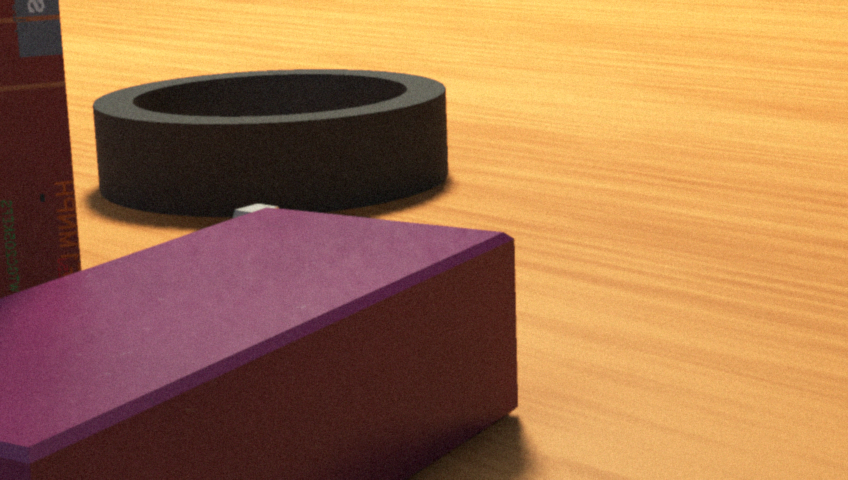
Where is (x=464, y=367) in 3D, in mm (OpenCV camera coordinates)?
(6, 20, 262)

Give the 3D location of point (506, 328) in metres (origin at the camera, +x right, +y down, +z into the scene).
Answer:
(0.013, 0.014, 0.273)

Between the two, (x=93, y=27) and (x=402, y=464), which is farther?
(x=93, y=27)

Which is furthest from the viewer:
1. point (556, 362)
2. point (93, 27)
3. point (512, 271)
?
point (93, 27)

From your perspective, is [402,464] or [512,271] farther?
[512,271]

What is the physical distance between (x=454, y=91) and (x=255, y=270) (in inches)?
14.77

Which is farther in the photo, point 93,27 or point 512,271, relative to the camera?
point 93,27

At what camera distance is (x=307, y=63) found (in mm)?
710

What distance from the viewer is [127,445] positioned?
19.5 cm

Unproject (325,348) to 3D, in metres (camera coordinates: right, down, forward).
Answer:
(-0.013, 0.015, 0.228)

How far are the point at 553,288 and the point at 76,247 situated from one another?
113 mm

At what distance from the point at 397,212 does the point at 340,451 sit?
0.199 metres

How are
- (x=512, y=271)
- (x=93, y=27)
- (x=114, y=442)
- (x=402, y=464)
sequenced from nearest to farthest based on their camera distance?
(x=114, y=442) → (x=402, y=464) → (x=512, y=271) → (x=93, y=27)

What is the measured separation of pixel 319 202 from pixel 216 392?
22.4cm

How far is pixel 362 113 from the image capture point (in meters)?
0.432

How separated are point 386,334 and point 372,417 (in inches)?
0.47

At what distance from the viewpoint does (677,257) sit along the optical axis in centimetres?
37.5

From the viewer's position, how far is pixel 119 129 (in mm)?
440

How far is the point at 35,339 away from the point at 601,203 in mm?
231

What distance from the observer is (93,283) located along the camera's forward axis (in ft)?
0.816

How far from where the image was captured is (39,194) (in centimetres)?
27.4

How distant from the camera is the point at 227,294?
24.0cm

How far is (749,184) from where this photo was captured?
44.7 cm
